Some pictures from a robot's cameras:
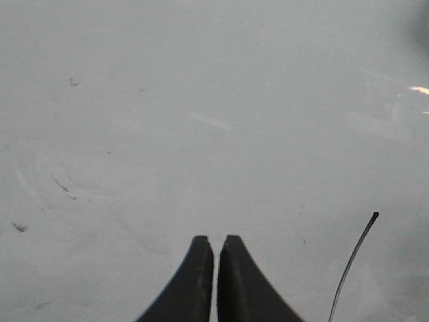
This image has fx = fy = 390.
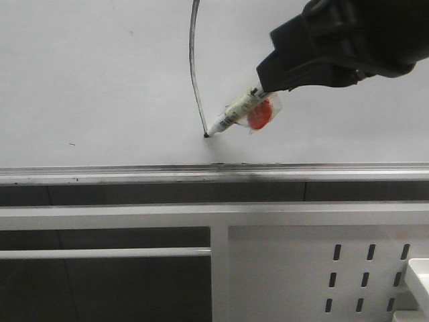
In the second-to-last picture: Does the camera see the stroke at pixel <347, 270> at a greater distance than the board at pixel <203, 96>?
yes
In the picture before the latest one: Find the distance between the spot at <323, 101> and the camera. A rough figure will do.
Roughly 10 in from the viewpoint.
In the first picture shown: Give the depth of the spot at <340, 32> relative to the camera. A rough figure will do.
I'd say 9 in.
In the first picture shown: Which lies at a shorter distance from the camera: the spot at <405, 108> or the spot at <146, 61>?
Going with the spot at <146, 61>.
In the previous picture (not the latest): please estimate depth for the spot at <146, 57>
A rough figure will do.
I'd estimate 8 in.
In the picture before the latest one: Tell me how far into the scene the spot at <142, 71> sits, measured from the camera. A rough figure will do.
Maybe 8 in.
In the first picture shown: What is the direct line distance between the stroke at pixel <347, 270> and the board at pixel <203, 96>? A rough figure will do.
Just about 7 in.
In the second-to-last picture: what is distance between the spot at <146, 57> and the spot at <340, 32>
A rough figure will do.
~5 in
